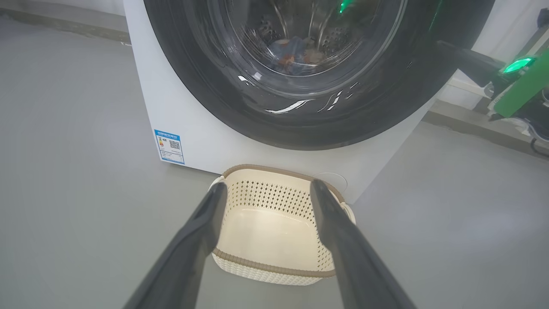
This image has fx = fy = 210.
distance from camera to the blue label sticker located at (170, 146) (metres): 0.542
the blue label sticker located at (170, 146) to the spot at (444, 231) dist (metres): 0.835
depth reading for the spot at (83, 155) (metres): 0.575
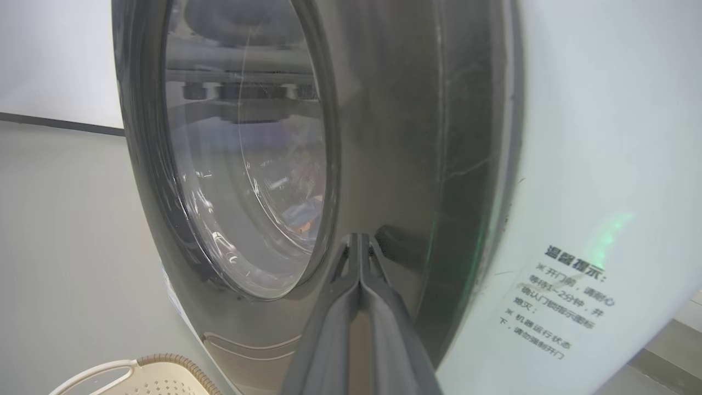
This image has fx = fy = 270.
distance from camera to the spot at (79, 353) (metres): 0.461
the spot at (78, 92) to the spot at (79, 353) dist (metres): 1.331
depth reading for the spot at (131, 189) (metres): 0.959
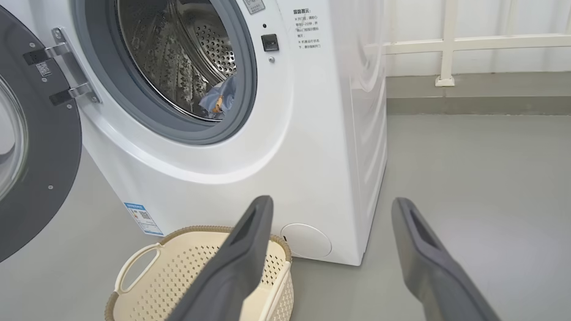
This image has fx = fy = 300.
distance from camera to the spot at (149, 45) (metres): 0.679
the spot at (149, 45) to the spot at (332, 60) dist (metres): 0.485
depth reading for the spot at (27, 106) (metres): 0.500
